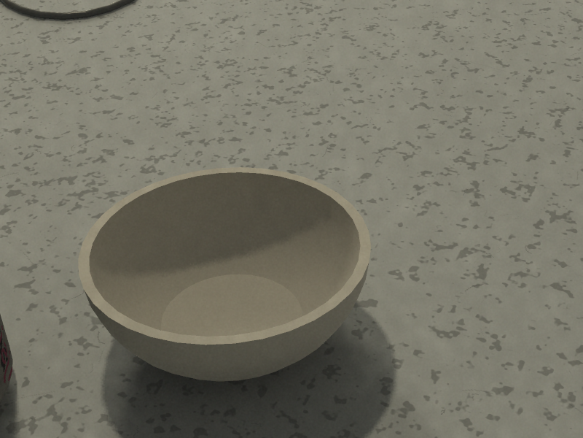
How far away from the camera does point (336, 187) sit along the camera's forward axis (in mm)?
338

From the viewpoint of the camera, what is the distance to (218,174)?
289 mm

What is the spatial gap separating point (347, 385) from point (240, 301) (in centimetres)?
4.6

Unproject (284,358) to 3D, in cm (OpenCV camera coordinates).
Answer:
(-0.2, 3.6, 23.6)

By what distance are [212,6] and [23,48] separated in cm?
10.1

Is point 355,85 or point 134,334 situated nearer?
point 134,334

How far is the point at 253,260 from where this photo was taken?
0.959 feet

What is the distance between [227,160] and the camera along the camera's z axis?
14.01 inches

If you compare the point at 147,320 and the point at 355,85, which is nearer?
the point at 147,320

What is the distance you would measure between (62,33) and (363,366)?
278 millimetres

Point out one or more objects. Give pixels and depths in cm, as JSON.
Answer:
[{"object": "bowl", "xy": [226, 271], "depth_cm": 29.2}]

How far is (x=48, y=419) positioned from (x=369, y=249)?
9.9 centimetres

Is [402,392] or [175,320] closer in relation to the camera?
[402,392]

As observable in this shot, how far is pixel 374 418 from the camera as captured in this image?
245mm

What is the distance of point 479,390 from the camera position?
0.252m

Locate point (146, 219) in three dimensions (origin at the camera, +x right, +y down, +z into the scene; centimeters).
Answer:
(-4.5, 0.0, 28.4)

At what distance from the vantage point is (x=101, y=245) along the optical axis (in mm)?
266

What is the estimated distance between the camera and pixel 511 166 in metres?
0.346
